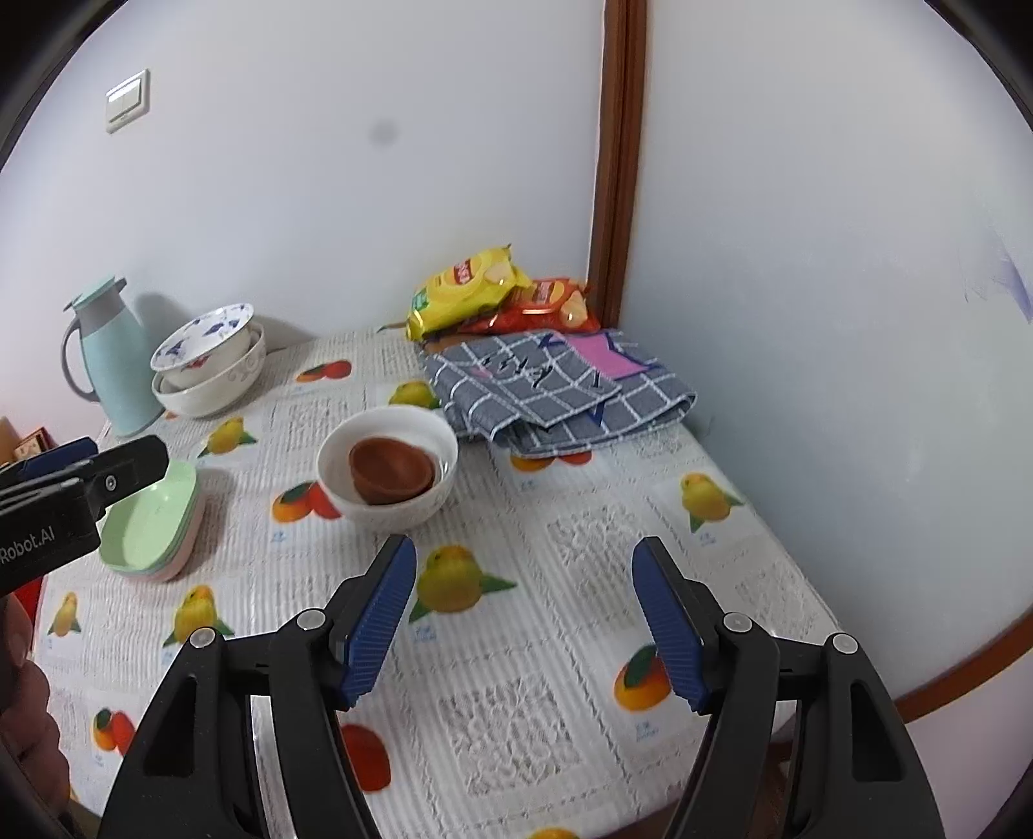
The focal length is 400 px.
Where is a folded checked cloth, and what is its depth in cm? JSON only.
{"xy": [554, 386], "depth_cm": 43.9}
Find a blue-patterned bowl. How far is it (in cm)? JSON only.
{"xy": [203, 339], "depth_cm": 45.9}
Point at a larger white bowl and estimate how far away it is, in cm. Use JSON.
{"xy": [214, 386], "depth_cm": 38.0}
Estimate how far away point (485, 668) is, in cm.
24.4
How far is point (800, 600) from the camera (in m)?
0.27
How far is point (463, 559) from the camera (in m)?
0.31
